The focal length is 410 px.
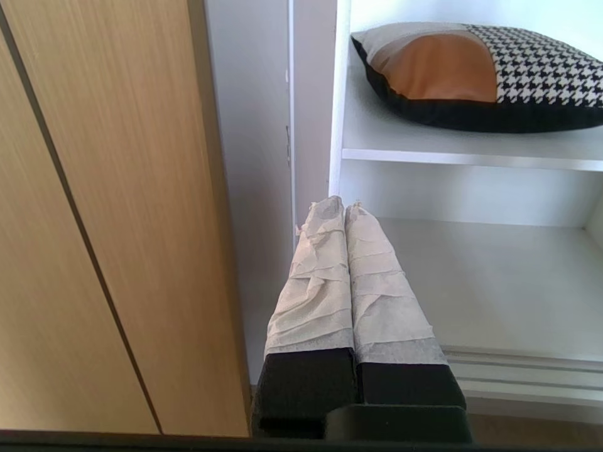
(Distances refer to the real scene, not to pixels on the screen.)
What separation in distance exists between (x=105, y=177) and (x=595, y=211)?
1280 millimetres

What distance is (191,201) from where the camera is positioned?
44.1cm

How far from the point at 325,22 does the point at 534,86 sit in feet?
1.243

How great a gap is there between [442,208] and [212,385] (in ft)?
2.847

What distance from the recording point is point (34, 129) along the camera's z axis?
398 millimetres

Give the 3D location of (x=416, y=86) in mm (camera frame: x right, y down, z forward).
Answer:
(176, -214, 632)

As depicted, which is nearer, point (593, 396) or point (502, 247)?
point (593, 396)

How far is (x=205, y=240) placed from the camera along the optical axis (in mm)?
473

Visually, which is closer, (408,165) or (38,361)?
(38,361)

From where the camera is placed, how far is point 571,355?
0.858 meters

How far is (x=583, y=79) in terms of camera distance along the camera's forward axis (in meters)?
0.620

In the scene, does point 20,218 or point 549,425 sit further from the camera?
point 549,425

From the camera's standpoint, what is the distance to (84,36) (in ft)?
1.131

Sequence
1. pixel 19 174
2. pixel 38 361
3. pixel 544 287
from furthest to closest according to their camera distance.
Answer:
pixel 544 287 → pixel 38 361 → pixel 19 174

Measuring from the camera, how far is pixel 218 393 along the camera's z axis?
0.656 metres

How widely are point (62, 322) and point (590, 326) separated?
1050 millimetres

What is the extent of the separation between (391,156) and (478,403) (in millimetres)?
554

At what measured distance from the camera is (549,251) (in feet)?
3.709

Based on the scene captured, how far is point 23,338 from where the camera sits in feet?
1.946

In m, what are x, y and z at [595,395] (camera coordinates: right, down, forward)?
(0.591, 0.340, 0.813)

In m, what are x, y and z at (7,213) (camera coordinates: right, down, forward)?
(-0.333, -0.015, 0.461)

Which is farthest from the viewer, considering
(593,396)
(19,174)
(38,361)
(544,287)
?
(544,287)

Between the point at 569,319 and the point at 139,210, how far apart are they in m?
0.957
